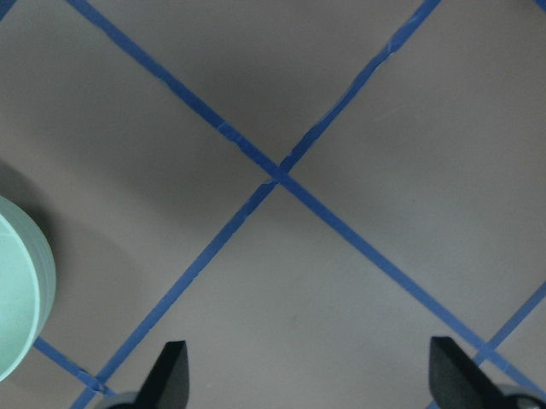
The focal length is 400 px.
**Along the approach direction, how far is the green bowl at (27, 300) past the fingertips, in centimetres? No need to be exact. Digits only.**
14

**To get my fingers lined up with the green bowl at (27, 300), which way and how far do I move sideways, in centimetres? No need to be exact.**
left 20

